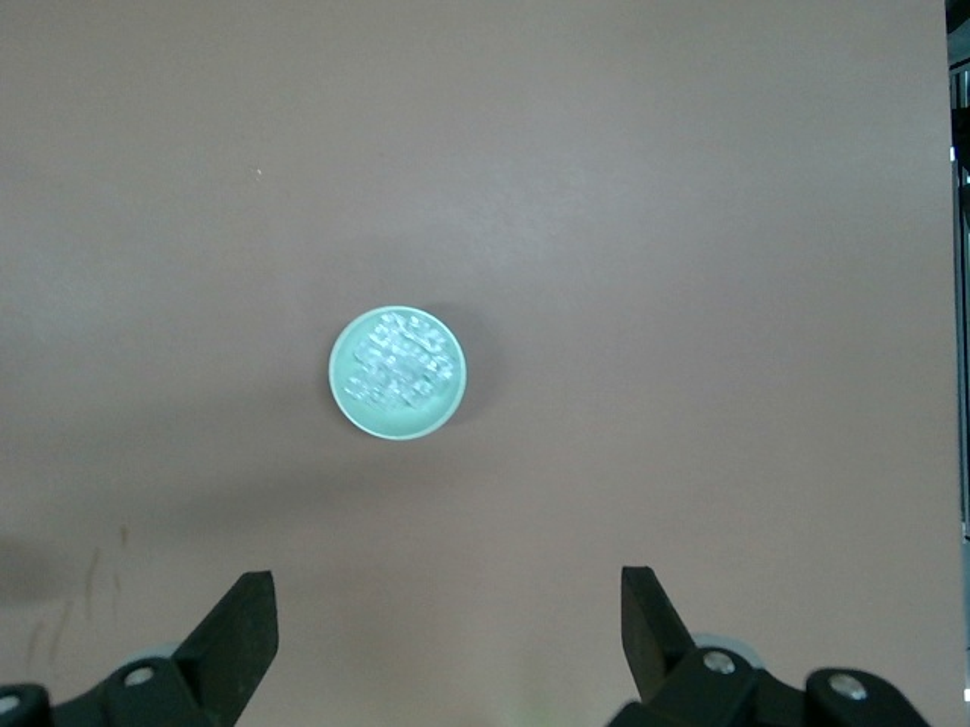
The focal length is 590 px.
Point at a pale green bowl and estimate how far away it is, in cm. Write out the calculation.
Position in the image: (409, 423)
Endpoints: (329, 373), (466, 373)
Size in pixels = 466 - 329 = 137 px
Physical size ~ 13.7 cm
Distance = focal length * physical size / size in pixels = 590 * 13.7 / 137 = 59.0 cm
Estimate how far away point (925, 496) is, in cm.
71.4
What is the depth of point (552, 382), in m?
0.655
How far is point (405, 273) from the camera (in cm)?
62.7
